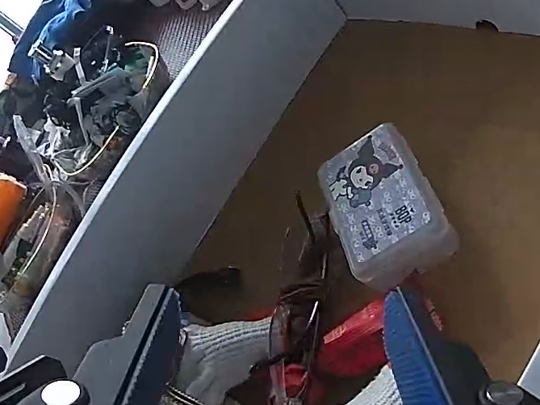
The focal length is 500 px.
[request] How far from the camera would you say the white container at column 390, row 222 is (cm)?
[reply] 25.9
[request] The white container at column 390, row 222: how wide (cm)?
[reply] 5.8
